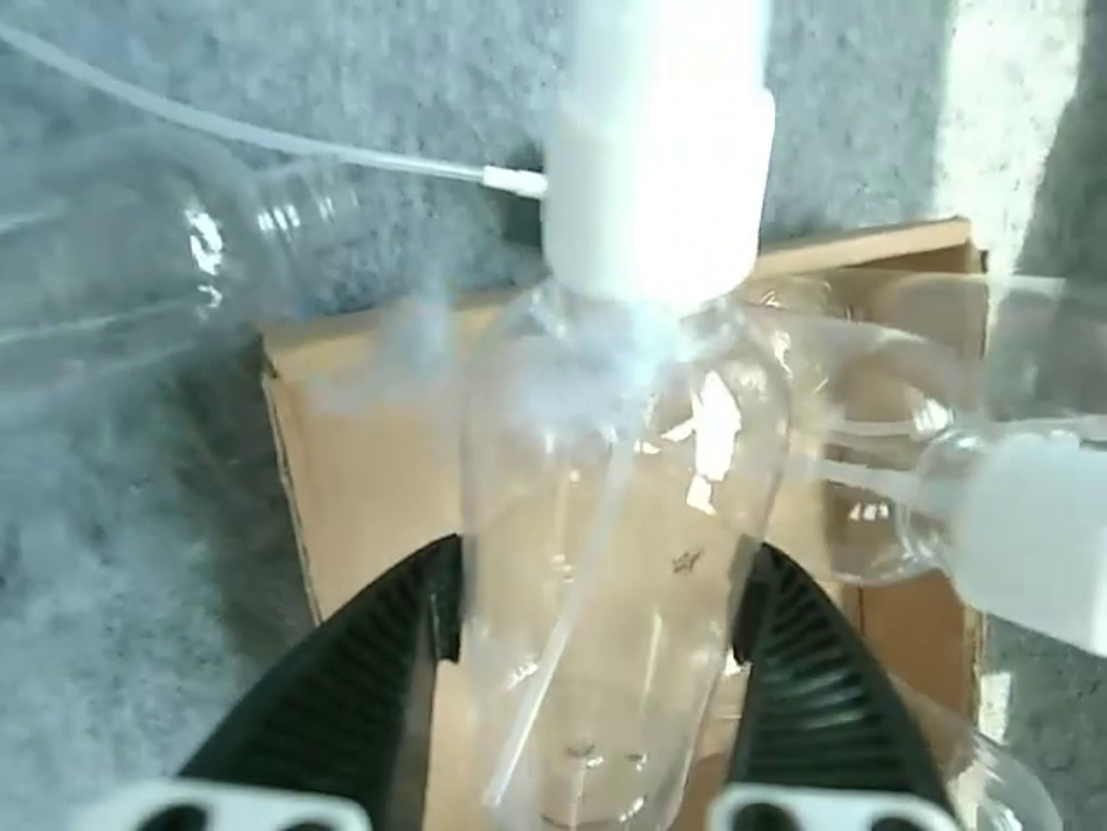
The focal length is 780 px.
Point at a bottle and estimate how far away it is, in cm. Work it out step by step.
Location: (147, 243)
Opposite edges: (137, 130), (191, 345)
Span in pixels = √((191 − 137)² + (345 − 130)²) = 222 px
Real span ≈ 4.2 cm
Depth = focal length × real span ÷ span in pixels = 780 × 4.2 ÷ 222 = 14.8 cm
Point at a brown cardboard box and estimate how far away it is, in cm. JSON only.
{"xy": [371, 480], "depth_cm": 17.8}
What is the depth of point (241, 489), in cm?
16.9
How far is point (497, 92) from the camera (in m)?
0.171
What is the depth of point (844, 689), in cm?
9.3
